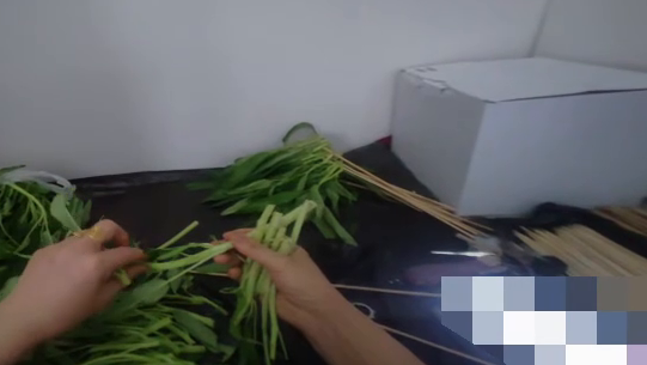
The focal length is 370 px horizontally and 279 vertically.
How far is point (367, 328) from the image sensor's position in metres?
0.34

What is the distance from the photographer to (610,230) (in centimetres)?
58.4

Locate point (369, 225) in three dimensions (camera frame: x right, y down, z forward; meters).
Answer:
(0.052, 0.076, 0.585)

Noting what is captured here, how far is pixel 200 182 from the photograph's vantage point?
0.69 metres

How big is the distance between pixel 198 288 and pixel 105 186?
39.7 centimetres

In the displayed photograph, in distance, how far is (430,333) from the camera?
431 millimetres

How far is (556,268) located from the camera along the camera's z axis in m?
0.53

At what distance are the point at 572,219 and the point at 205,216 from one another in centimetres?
45.1

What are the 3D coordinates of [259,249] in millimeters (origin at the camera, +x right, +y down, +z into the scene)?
(-60, 84, 370)

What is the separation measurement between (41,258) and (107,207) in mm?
394

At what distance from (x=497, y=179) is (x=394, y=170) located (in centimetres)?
20.8

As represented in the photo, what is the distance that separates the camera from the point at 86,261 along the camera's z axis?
0.25 m

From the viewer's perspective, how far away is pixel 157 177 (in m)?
0.71

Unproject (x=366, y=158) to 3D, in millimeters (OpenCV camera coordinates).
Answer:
(69, -62, 791)

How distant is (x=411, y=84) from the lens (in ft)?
2.15

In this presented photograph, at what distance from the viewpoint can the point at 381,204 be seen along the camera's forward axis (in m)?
0.63
